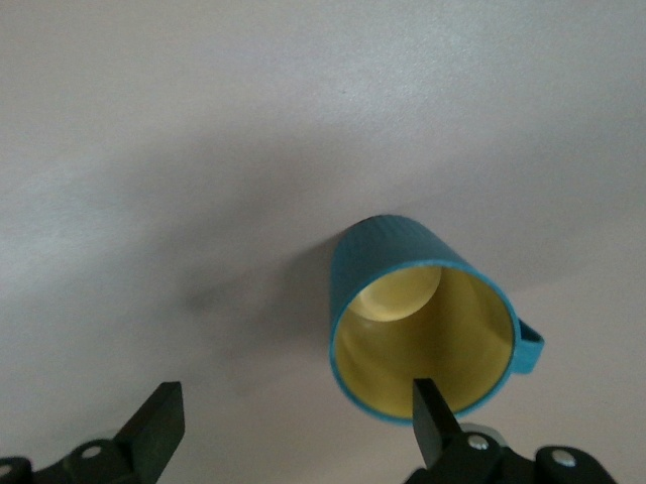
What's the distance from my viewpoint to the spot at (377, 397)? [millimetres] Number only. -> 188
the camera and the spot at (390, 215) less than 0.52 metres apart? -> Yes.
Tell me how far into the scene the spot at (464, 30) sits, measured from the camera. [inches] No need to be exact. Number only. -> 9
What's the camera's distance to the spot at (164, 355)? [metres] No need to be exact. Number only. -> 0.27
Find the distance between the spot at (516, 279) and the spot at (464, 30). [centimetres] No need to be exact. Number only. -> 16
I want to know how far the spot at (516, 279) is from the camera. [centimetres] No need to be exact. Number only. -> 27
